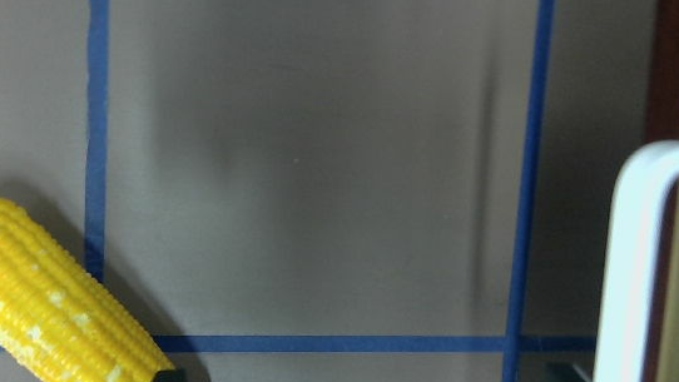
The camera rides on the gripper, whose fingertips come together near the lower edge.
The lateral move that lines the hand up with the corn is 0.132 metres left.
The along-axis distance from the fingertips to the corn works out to 0.096 metres.
